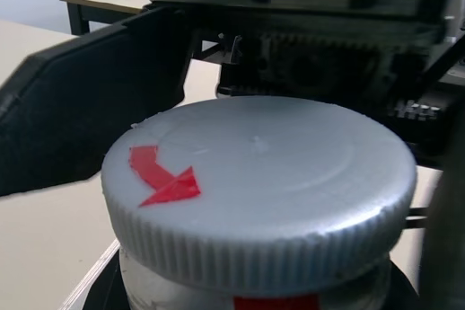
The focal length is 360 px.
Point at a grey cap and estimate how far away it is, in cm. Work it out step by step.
Position in the image: (242, 196)
Edges: (105, 196), (411, 196)
Span in the image = 411 - 105 = 306 px
Physical span: about 5.4 cm
Depth = focal length * physical span / span in the image = 360 * 5.4 / 306 = 6.4 cm
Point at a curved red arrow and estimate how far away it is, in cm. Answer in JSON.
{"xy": [172, 189], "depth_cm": 6.3}
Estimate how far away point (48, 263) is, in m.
0.240
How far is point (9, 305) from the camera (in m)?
0.213
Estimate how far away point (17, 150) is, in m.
0.074
